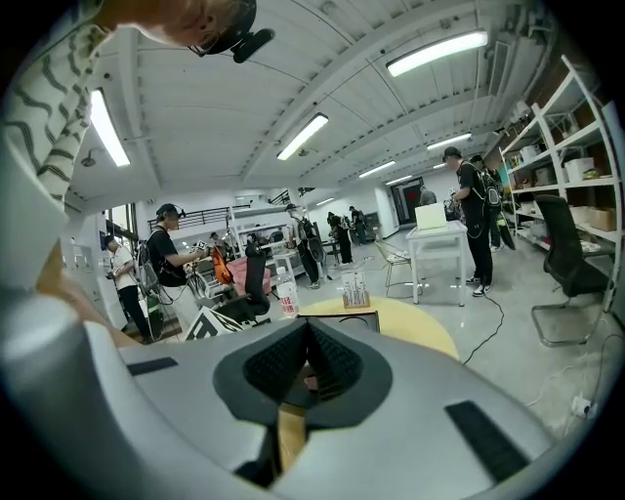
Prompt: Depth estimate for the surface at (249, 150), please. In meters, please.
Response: Around 2.407 meters.

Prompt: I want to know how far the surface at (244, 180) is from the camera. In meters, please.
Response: 3.149 meters.

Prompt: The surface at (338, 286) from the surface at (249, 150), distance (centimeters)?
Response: 304.4 centimeters or so.

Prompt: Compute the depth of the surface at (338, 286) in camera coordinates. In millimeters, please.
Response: 2545 millimeters.

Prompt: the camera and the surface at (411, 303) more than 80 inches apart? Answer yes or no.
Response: No.

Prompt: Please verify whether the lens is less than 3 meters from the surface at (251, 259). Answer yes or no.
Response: Yes.

